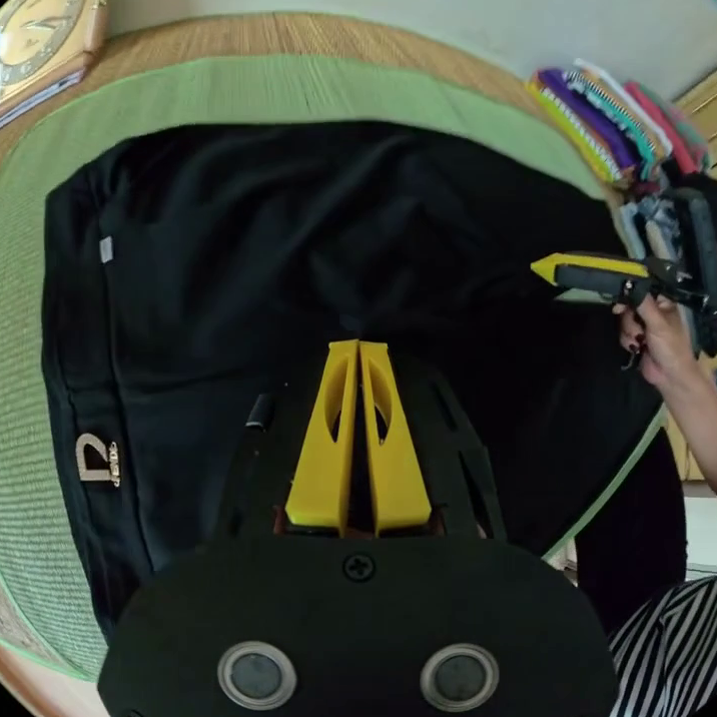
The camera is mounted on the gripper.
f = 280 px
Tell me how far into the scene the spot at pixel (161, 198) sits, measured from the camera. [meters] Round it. 0.17 m
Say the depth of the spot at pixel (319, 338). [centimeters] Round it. 19 cm
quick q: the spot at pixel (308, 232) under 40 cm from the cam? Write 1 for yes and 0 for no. 1
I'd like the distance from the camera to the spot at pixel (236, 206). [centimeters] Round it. 19 cm
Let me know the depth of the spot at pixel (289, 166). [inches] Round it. 8 in
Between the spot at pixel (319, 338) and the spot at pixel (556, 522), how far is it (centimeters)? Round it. 28 cm
